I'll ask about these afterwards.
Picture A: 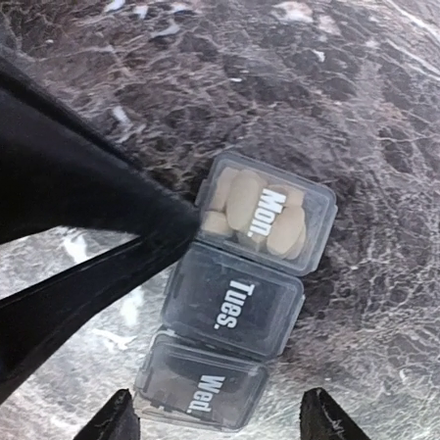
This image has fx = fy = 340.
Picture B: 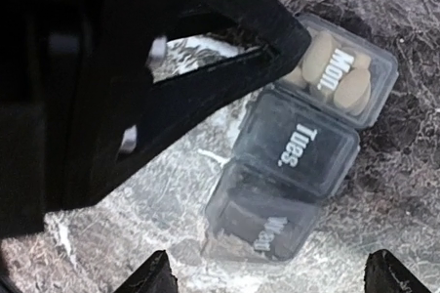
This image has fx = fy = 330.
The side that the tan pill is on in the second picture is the right.
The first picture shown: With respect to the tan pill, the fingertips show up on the left side of the frame.
